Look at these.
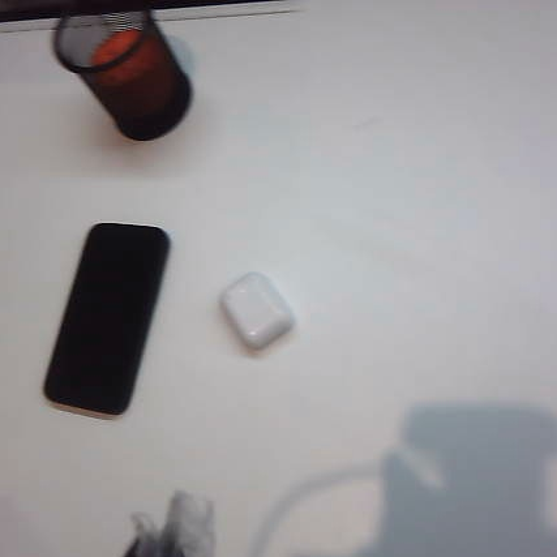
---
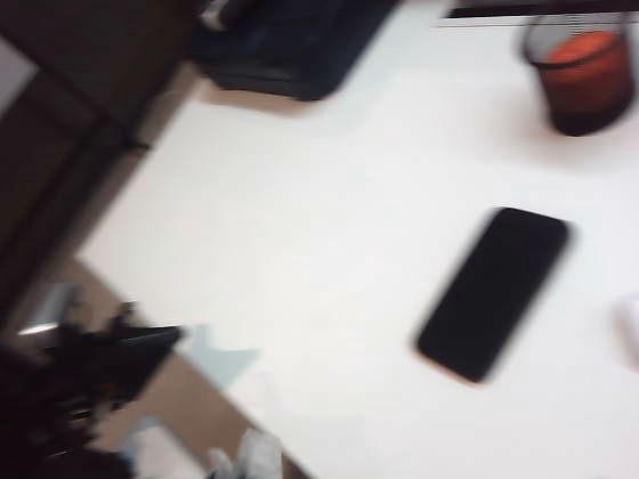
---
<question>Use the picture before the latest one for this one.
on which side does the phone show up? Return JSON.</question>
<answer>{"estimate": "left"}</answer>
